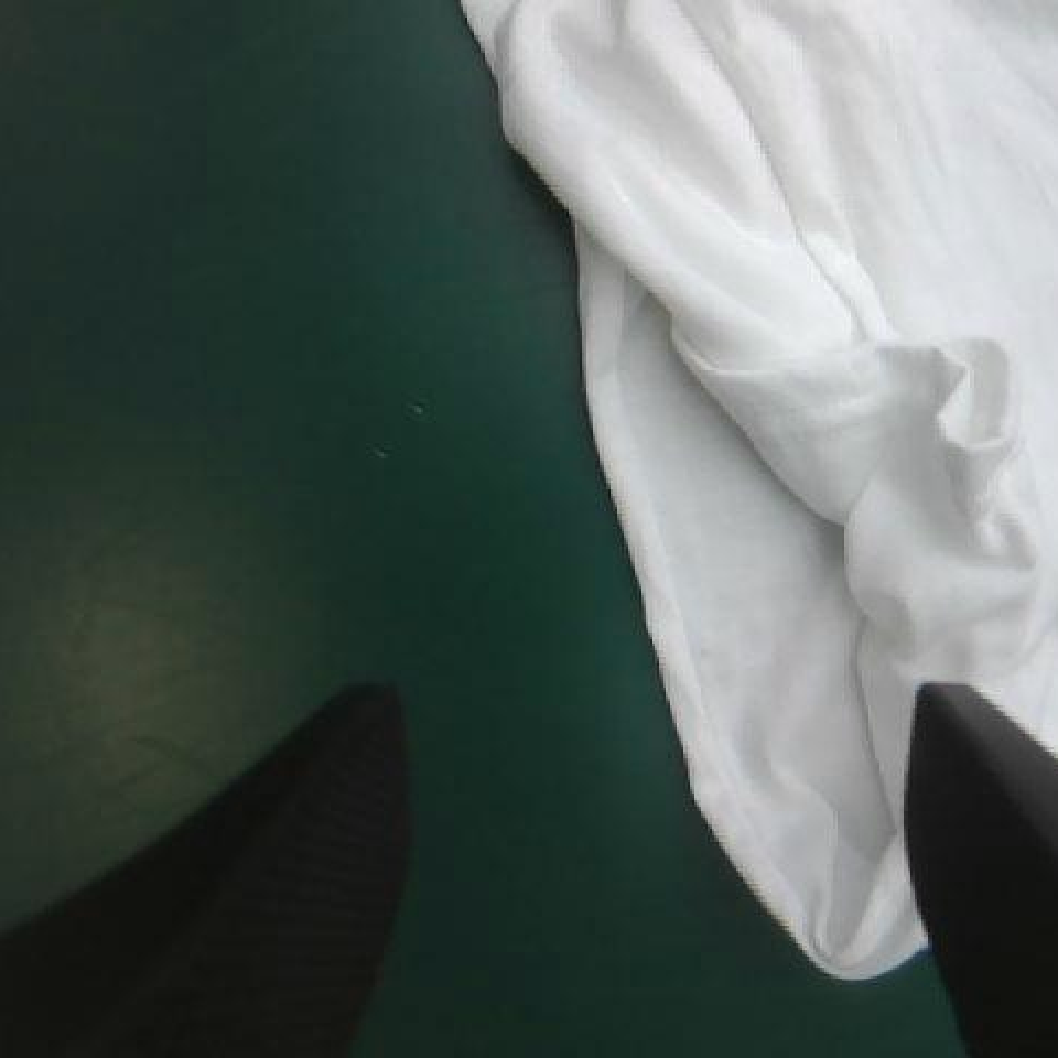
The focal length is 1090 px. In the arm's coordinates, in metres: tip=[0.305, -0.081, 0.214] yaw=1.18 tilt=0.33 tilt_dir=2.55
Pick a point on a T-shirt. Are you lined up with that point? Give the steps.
T-shirt: at (977, 296)
Spot straight below the gripper: (624, 586)
Offset right in the picture ≈ 0.084 m
Offset up in the picture ≈ 0.066 m
Picture right, in the arm's axes = (cos(yaw), sin(yaw)) = (cos(1.18), sin(1.18)) = (0.381, 0.925)
Picture up, in the arm's axes = (-sin(yaw), cos(yaw)) = (-0.925, 0.381)
Move = offset right · picture right + offset up · picture up = 0.084 · (0.381, 0.925) + 0.066 · (-0.925, 0.381) = (-0.029, 0.103) m
New position = tip + move = (0.305, -0.081) + (-0.029, 0.103) = (0.276, 0.022) m
Distance to move = √((-0.029)² + 0.103²) = 0.107 m
Lined up (within 0.02 m)? 0.107 ≥ 0.02, so no
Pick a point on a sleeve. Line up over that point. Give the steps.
Sleeve: at (706, 133)
Spot straight below the gripper: (624, 586)
Offset right in the picture ≈ 0.021 m
Offset up in the picture ≈ 0.104 m
Picture right, in the arm's axes = (cos(yaw), sin(yaw)) = (cos(1.18), sin(1.18)) = (0.381, 0.925)
Picture up, in the arm's axes = (-sin(yaw), cos(yaw)) = (-0.925, 0.381)
Move = offset right · picture right + offset up · picture up = 0.021 · (0.381, 0.925) + 0.104 · (-0.925, 0.381) = (-0.088, 0.059) m
New position = tip + move = (0.305, -0.081) + (-0.088, 0.059) = (0.217, -0.022) m
Distance to move = √((-0.088)² + 0.059²) = 0.106 m
Lined up before the move (within 0.02 m)? 0.106 ≥ 0.02, so no
